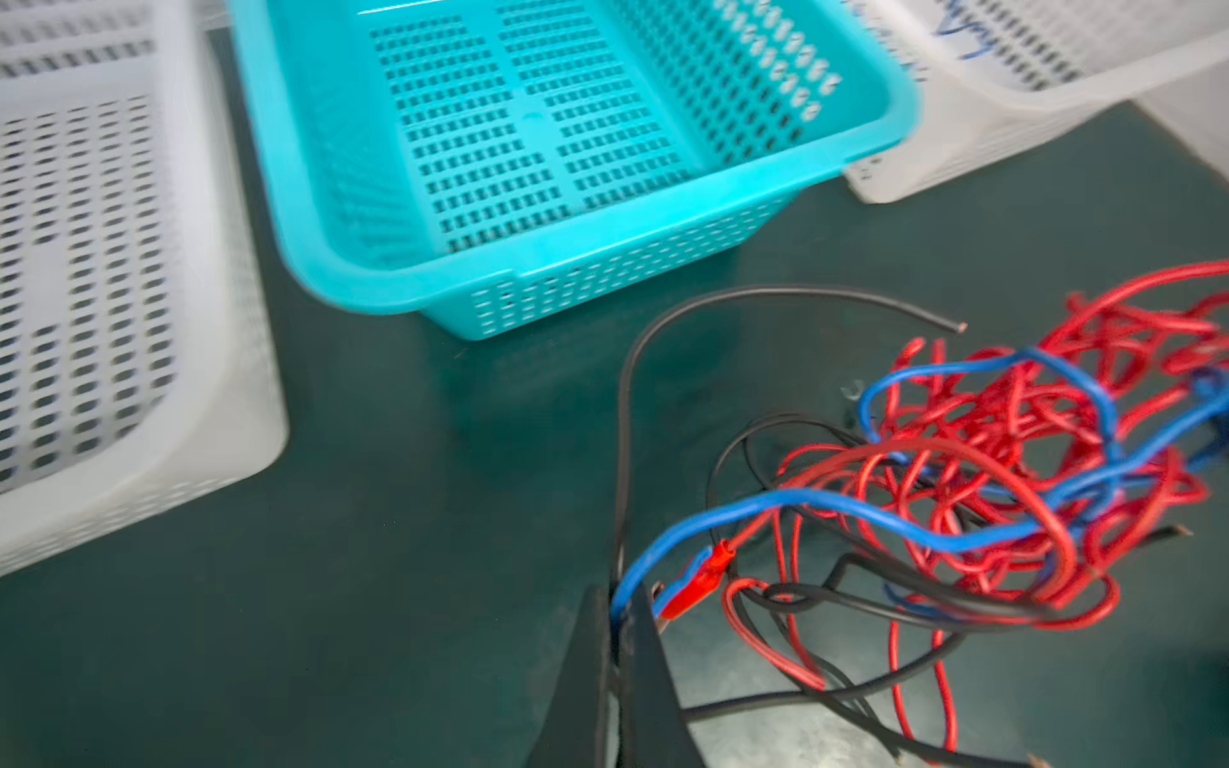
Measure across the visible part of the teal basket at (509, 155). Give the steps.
Physical size ≈ 20.8 cm
Opposite edges: (263, 169), (841, 169)
Apparent size = 841 - 263 = 578 px
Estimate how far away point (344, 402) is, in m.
0.22
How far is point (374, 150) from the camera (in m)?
0.24
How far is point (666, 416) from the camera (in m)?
0.23
